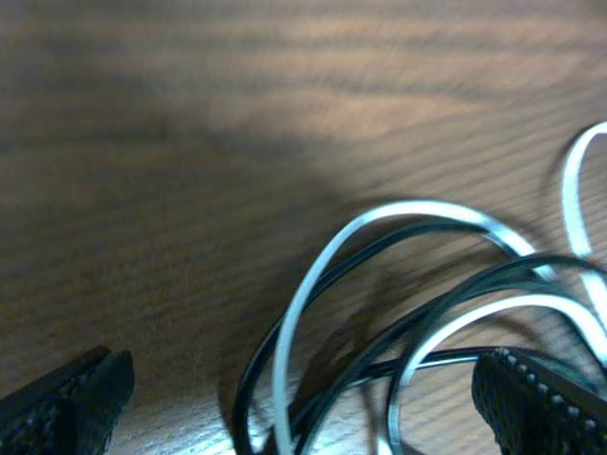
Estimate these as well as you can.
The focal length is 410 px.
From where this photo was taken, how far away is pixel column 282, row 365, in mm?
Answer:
119 mm
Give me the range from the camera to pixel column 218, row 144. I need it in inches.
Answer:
4.8 in
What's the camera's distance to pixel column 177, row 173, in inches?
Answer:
4.6 in
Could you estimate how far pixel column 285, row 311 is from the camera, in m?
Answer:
0.124 m
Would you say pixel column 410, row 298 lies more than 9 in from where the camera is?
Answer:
No
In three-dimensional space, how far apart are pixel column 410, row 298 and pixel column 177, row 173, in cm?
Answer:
8.4 cm
